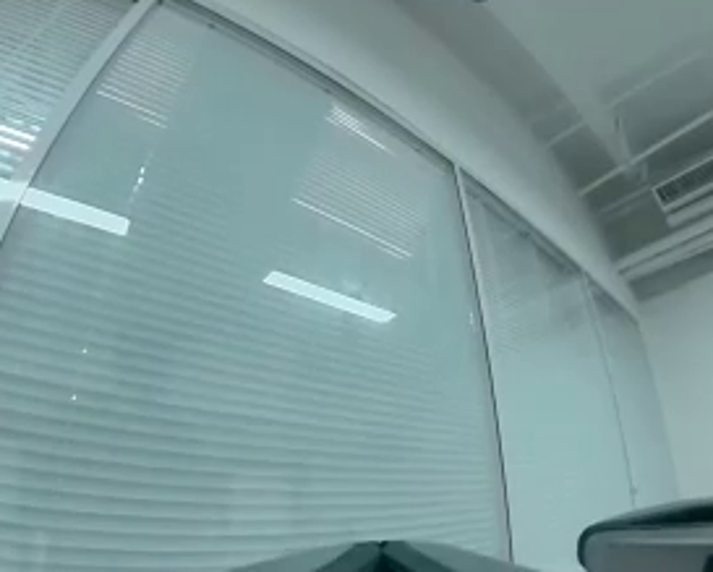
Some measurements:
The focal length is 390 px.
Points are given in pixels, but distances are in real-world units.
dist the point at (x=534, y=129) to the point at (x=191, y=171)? 252 cm
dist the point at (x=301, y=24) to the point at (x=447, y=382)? 122 cm
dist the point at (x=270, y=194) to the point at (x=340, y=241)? 19 cm
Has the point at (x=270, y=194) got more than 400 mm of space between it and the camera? yes
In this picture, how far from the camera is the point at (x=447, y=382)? 93 cm
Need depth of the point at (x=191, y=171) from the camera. 73 cm
